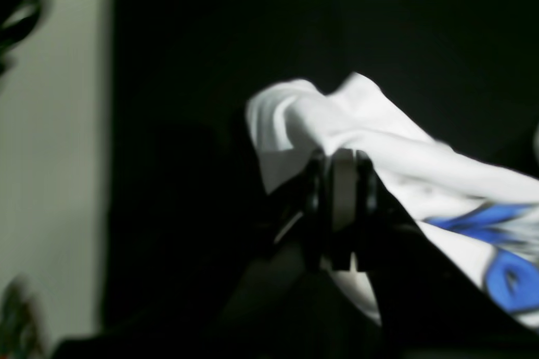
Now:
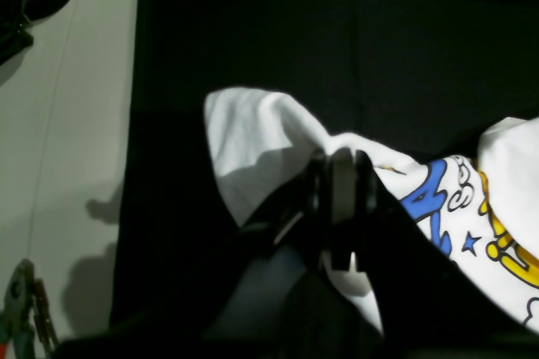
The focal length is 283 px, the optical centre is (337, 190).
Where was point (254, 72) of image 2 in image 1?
[245, 73]
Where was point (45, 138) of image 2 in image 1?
[33, 151]
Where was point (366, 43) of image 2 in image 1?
[363, 36]
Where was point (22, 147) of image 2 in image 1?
[10, 161]
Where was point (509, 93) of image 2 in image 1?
[524, 81]
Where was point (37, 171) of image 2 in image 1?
[25, 185]
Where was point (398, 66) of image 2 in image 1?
[399, 58]
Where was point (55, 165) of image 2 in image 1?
[43, 178]
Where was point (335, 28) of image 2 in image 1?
[330, 22]
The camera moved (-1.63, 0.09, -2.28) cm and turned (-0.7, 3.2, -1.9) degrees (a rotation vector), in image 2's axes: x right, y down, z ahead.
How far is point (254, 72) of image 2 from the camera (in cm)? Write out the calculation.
Same point in image 1: (245, 73)
Lens distortion: small
Without the rotation = (245, 73) rotated by (0.7, -3.2, 1.9) degrees = (231, 63)
Disparity in x = 231 − 254 = -23 px
Pixels from centre = 231 − 337 = -106 px
Depth = (focal length × move right − pixels from centre × move ahead) / disparity = (283 × (-1.63) − (-106) × (-2.28)) / (-23) = (-461.29 − 241.68) / (-23) = -702.97 / (-23) = 30.6 cm
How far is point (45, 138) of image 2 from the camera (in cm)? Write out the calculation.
Same point in image 1: (33, 151)
Lens distortion: too large to triangulate
Depth by eye ≈ 25.6 cm
